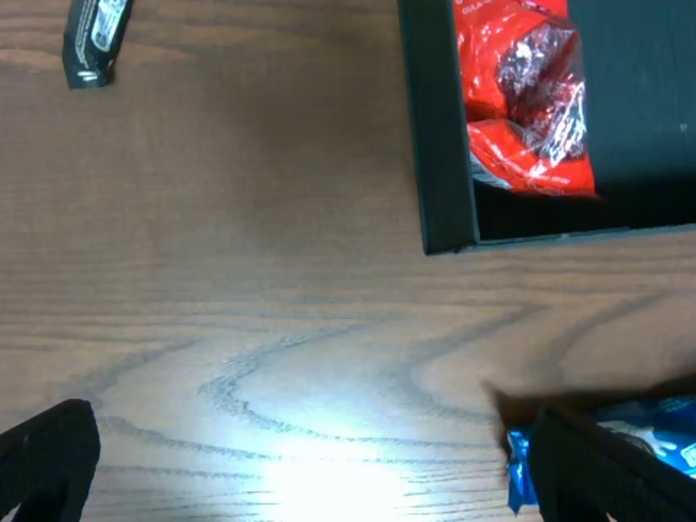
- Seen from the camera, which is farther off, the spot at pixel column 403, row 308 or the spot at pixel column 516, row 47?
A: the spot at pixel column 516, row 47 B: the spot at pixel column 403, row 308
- B
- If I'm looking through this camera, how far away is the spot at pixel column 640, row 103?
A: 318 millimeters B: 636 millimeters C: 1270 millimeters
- A
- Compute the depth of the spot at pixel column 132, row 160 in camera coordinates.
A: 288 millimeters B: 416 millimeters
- A
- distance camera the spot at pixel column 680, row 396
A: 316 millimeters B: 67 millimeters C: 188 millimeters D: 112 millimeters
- A
